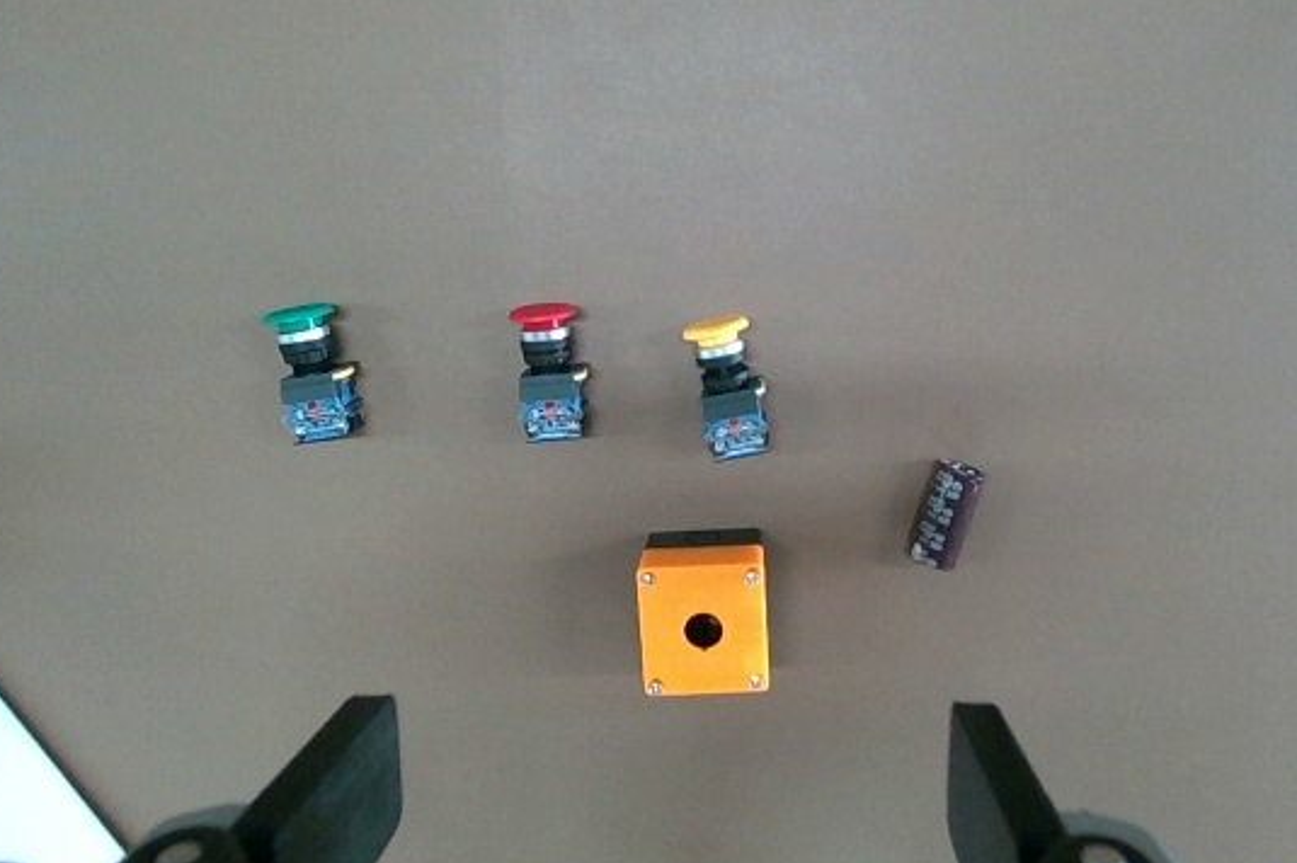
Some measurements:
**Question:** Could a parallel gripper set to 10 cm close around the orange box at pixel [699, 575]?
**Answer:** yes

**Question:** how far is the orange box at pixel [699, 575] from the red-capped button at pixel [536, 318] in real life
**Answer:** A string stretched from the red-capped button at pixel [536, 318] to the orange box at pixel [699, 575] would measure 17.2 cm.

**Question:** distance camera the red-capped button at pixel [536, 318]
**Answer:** The red-capped button at pixel [536, 318] lies at roughly 53.6 cm from the camera.

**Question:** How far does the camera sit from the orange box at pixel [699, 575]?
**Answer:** The orange box at pixel [699, 575] appears at a camera distance of 52.5 cm.

